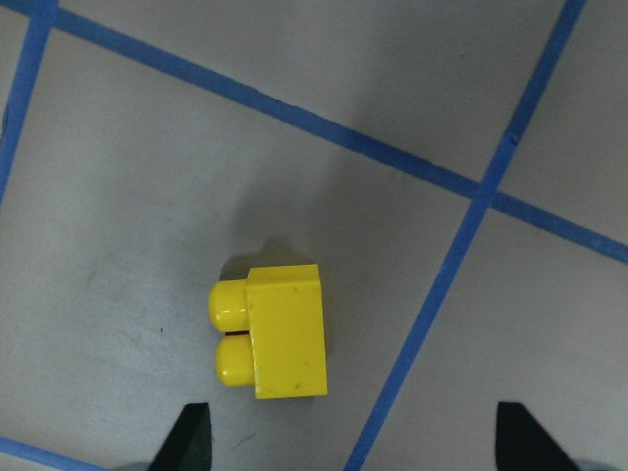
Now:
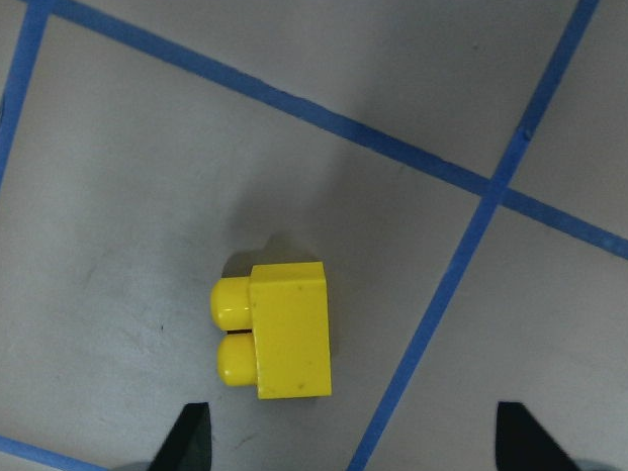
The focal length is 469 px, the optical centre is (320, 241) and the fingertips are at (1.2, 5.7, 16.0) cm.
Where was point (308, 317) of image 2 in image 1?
[303, 317]
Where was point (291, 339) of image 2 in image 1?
[286, 337]
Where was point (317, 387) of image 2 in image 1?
[313, 387]
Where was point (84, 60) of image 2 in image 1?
[84, 71]
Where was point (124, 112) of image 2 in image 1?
[123, 122]
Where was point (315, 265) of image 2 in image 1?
[310, 267]
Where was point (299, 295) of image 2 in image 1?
[295, 297]
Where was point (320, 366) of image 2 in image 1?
[315, 366]
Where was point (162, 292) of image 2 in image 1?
[161, 295]
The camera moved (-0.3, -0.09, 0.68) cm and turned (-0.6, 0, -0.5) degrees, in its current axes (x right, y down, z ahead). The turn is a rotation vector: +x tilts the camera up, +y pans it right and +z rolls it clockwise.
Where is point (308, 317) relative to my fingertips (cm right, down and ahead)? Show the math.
Match in image 1: (303, 317)
Lens distortion: small
Corrected for the turn = (303, 317) rotated by (0.6, 0, 0.5) degrees = (302, 312)
Parallax in x = 302 - 308 = -6 px, too small to triangulate
Depth by eye ≈ 22.7 cm
Right of the camera = (x - centre x) · depth / focal length = (308 - 320) · 22.7 / 469 = -0.6 cm
Down from the camera = (y - centre y) · depth / focal length = (317 - 241) · 22.7 / 469 = 3.7 cm
Offset = (right, down, depth) - fingertips = (-0.6, 3.7, 22.7) - (1.2, 5.7, 16.0) = (-1.8, -2.0, 6.7) cm
Between the fingers? no
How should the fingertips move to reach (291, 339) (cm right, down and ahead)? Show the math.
Match in image 1: (286, 337)
Lens distortion: small
Corrected for the turn = (286, 337) rotated by (0.6, 0, 0.5) degrees = (285, 332)
Parallax in y = 332 - 339 = -7 px, too small to triangulate
Depth by eye ≈ 23.0 cm
Right of the camera = (x - centre x) · depth / focal length = (291 - 320) · 23.0 / 469 = -1.4 cm
Down from the camera = (y - centre y) · depth / focal length = (339 - 241) · 23.0 / 469 = 4.8 cm
Offset = (right, down, depth) - fingertips = (-1.4, 4.8, 23.0) - (1.2, 5.7, 16.0) = (-2.6, -0.9, 7.0) cm
Between the fingers? no
